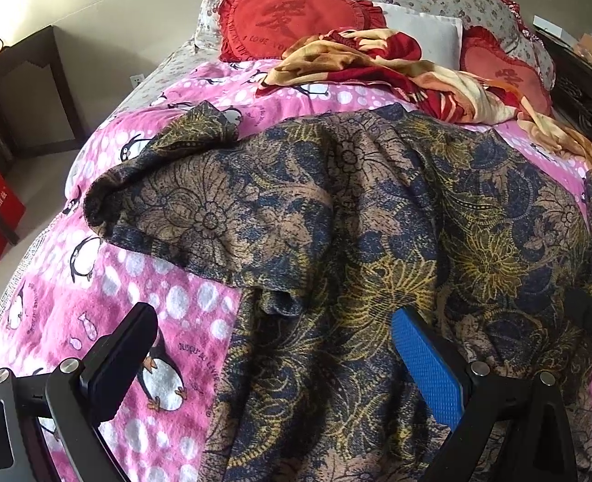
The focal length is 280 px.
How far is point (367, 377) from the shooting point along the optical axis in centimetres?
16.6

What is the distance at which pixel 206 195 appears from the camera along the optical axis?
0.241m

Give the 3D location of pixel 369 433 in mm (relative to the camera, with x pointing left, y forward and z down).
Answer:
(-47, 140, 117)

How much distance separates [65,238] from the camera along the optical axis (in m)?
0.233

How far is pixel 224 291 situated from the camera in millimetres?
212

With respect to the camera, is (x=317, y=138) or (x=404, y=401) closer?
(x=404, y=401)

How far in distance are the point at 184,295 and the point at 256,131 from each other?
0.621 ft

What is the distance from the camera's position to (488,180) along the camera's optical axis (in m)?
0.248

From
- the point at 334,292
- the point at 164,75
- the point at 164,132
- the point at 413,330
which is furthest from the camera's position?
the point at 164,75

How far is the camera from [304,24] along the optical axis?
1.791 feet

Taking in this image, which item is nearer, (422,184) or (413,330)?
(413,330)

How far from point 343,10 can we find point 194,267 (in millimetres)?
707

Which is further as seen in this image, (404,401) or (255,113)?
(255,113)

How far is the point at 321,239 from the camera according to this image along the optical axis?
21.2cm

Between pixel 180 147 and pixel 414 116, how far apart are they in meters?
0.249

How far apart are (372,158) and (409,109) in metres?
0.150

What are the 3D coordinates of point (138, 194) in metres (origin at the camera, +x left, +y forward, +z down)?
(0.151, 0.239, -0.044)

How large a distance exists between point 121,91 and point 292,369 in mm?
1653

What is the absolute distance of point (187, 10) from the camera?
0.868 meters

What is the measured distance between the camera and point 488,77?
0.610 meters

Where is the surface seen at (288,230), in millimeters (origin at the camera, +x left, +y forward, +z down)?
(6, 217, -8)

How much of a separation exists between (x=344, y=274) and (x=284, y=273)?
48mm

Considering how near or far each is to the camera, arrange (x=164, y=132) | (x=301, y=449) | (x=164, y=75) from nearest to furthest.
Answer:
1. (x=301, y=449)
2. (x=164, y=132)
3. (x=164, y=75)
